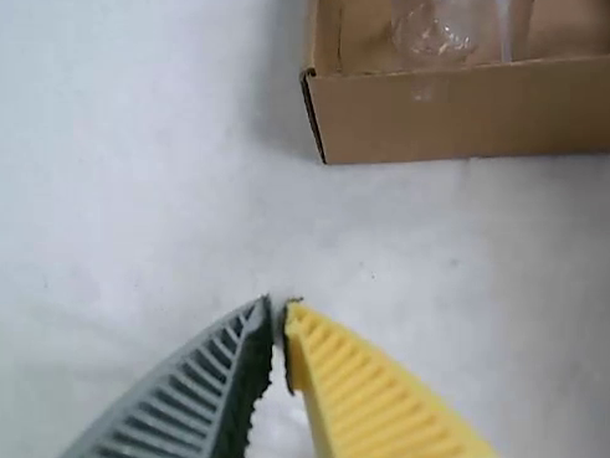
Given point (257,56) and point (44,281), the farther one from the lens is point (257,56).
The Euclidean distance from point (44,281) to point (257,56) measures thirteen centimetres.
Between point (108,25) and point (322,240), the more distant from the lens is point (108,25).
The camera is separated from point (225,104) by twenty-four centimetres.
